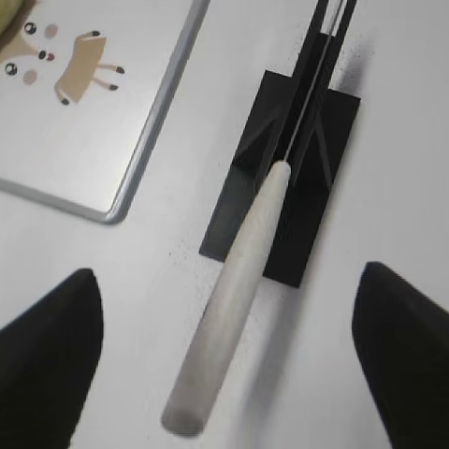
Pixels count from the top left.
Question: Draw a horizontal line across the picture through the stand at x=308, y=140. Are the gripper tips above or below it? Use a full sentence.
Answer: In the picture, the gripper tips are below the stand at x=308, y=140.

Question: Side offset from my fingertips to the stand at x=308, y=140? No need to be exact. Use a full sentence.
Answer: Taken left-right from the claw, the stand at x=308, y=140 is located 4 centimetres to the right.

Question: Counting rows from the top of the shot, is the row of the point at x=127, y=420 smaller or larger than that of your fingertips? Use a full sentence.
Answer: The row number is larger for the point at x=127, y=420.

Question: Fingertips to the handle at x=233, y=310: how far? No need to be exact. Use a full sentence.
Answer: Measured from the fingertips, the handle at x=233, y=310 is 7 centimetres away.

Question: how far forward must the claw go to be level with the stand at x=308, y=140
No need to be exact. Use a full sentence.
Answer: Depth-wise, along the approach, the stand at x=308, y=140 lies in front of the fingers by 12 centimetres.

